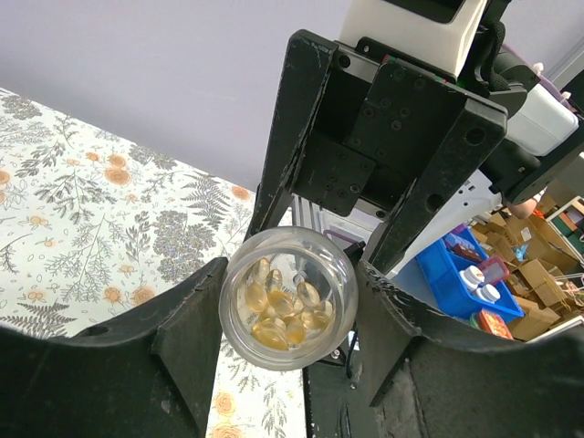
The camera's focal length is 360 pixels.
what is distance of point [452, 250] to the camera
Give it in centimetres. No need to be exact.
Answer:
95 centimetres
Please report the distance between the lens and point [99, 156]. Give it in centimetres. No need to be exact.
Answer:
61 centimetres
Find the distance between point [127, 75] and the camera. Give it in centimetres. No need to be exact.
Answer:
65 centimetres
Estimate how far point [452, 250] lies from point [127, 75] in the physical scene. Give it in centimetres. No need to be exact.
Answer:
86 centimetres
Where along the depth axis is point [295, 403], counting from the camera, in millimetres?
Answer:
480 millimetres
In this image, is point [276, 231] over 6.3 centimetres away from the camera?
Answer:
yep
